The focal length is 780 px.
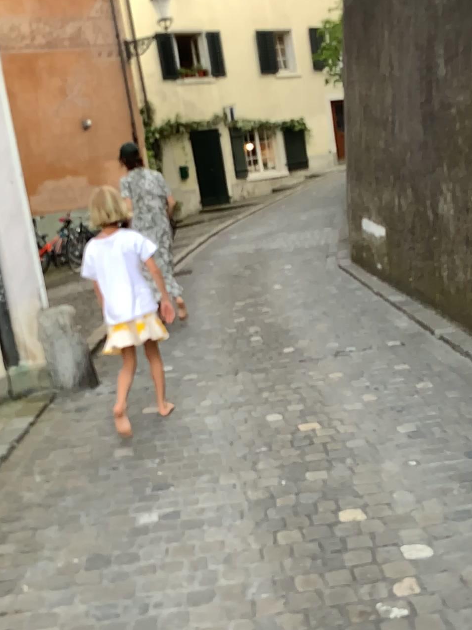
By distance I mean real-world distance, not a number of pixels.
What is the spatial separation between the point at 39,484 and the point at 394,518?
161cm

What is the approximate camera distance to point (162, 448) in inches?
151

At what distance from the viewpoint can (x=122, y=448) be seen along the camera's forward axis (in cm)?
389

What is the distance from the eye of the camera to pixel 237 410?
13.9 ft

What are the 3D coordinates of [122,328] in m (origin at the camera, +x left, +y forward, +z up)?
(0.61, 4.16, -0.07)

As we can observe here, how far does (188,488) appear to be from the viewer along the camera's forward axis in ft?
10.9

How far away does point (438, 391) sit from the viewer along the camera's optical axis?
13.7ft

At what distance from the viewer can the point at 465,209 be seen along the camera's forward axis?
5007 mm

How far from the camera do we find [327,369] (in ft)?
15.6

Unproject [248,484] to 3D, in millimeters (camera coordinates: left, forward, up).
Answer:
(-54, 3311, -724)

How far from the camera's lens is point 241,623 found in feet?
7.70

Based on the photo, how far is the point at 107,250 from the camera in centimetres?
417

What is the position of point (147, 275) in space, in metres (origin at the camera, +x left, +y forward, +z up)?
(0.47, 4.20, 0.21)
